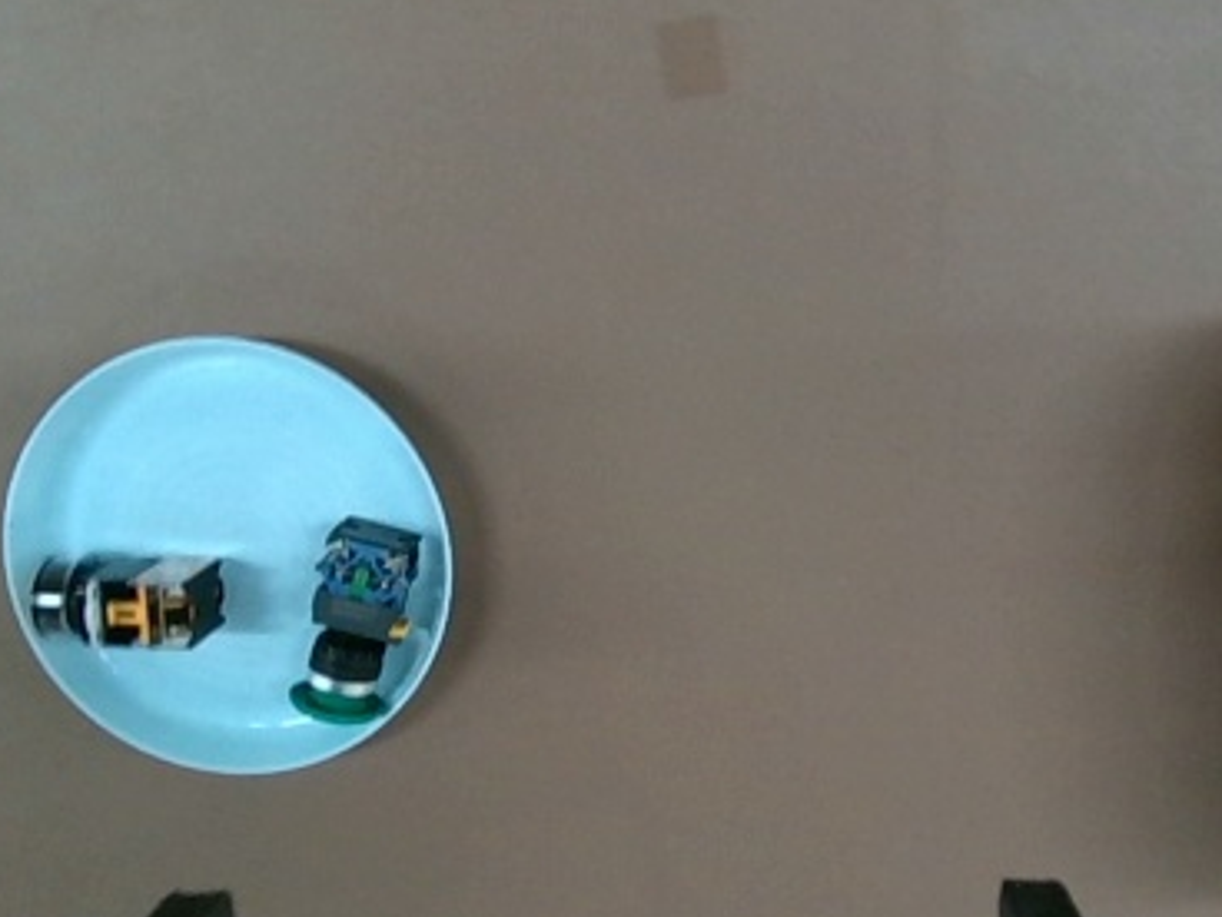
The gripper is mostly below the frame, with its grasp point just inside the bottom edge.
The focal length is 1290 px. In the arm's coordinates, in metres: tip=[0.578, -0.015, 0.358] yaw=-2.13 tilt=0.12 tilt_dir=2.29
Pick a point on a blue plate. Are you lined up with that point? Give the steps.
Blue plate: at (227, 450)
Spot straight below the gripper: (712, 395)
Offset right in the picture ≈ -0.202 m
Offset up in the picture ≈ -0.019 m
Picture right, in the arm's axes = (cos(yaw), sin(yaw)) = (cos(-2.13), sin(-2.13)) = (-0.531, -0.848)
Picture up, in the arm's axes = (-sin(yaw), cos(yaw)) = (0.848, -0.531)
Move = offset right × picture right + offset up × picture up = -0.202 × (-0.531, -0.848) + (-0.019) × (0.848, -0.531) = (0.091, 0.181) m
New position = tip + move = (0.578, -0.015) + (0.091, 0.181) = (0.669, 0.166) m
Distance to move = √(0.091² + 0.181²) = 0.203 m
Lined up (within 0.02 m)? 0.203 ≥ 0.02, so no
